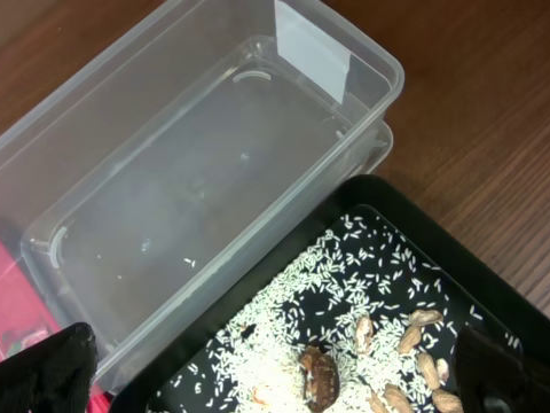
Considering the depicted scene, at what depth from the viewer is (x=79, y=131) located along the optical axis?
0.299 m

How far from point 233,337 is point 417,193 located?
0.627ft

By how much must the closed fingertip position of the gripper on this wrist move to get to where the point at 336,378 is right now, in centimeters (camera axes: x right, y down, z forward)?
(4.3, 8.5, 16.5)

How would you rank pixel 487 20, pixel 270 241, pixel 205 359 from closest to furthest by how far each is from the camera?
1. pixel 270 241
2. pixel 205 359
3. pixel 487 20

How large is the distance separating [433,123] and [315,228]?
0.143m

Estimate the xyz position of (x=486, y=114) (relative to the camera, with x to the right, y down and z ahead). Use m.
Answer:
(0.185, -0.081, 0.323)

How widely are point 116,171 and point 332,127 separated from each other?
8.23 inches

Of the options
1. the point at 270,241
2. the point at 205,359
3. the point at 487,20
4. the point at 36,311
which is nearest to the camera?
the point at 270,241

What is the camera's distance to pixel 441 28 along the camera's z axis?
358mm

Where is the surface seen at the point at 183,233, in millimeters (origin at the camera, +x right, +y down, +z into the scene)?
(-80, 24, 325)

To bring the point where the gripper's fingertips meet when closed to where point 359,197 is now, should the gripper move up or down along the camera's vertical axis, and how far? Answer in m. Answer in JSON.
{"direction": "up", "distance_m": 0.042}

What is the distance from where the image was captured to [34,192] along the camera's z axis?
31.4 cm

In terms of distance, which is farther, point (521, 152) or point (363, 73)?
point (521, 152)

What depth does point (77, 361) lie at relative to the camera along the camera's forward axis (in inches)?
3.40

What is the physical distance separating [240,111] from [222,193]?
8.3cm

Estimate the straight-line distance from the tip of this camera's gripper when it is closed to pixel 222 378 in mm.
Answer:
217

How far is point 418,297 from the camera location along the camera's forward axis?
28.2 cm

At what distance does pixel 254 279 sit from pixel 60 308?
17.3 centimetres

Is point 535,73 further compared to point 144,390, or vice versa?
point 535,73

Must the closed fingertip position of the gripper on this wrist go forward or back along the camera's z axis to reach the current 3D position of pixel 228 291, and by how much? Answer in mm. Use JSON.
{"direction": "forward", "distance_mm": 181}

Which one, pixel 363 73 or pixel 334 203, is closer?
pixel 363 73

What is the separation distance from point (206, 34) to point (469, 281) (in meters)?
0.288

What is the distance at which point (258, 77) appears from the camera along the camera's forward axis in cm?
36.3

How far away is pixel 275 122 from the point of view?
34.6 centimetres

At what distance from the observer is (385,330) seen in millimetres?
278

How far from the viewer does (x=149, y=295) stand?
0.312 metres

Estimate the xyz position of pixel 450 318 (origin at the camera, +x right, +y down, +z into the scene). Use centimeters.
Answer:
(13.0, 8.3, 27.4)
